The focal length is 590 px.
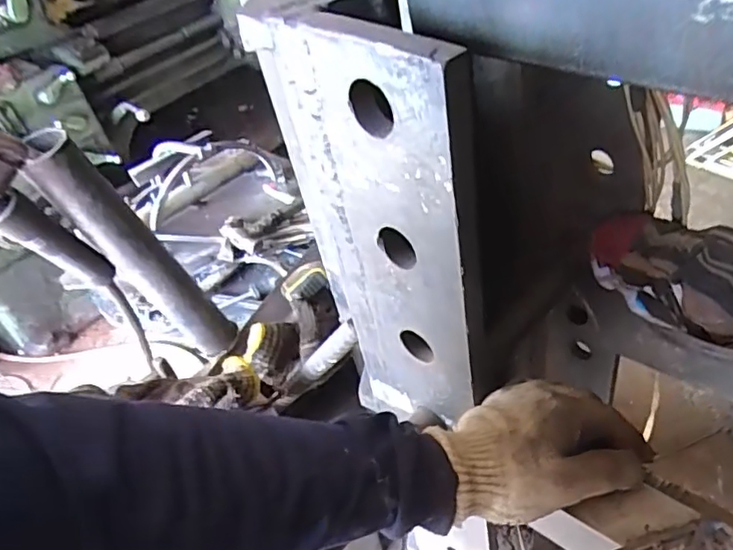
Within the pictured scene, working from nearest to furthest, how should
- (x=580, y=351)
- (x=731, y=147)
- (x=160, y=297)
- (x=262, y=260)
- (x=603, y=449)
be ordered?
(x=603, y=449)
(x=160, y=297)
(x=580, y=351)
(x=262, y=260)
(x=731, y=147)

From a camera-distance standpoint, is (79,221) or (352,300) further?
(79,221)

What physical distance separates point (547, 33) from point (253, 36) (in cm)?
16.6

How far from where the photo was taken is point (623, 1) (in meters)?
0.283

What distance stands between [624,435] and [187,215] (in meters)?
0.832

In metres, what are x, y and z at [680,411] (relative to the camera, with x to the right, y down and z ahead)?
(0.827, 0.359, 1.421)

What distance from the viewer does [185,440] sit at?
337 millimetres

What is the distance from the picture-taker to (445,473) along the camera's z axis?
13.86 inches

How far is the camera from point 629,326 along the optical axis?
2.105ft

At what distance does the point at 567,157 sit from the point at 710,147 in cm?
205.2

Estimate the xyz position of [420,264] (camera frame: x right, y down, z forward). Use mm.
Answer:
(37, -6, 380)

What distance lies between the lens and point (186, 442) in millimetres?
337

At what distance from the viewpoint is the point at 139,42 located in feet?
7.791

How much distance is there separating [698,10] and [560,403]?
0.237 metres

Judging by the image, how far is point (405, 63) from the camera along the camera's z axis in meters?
0.295

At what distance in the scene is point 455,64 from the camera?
28.4 centimetres

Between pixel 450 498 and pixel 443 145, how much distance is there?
211 millimetres

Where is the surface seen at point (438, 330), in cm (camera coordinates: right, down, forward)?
(5.3, 4.0, 41.4)

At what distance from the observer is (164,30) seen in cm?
236.4

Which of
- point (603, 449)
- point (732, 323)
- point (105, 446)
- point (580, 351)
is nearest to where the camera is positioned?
point (105, 446)

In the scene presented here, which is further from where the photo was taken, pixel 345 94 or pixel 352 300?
pixel 352 300

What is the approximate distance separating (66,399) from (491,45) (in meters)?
0.302

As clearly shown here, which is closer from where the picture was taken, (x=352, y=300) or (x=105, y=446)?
(x=105, y=446)
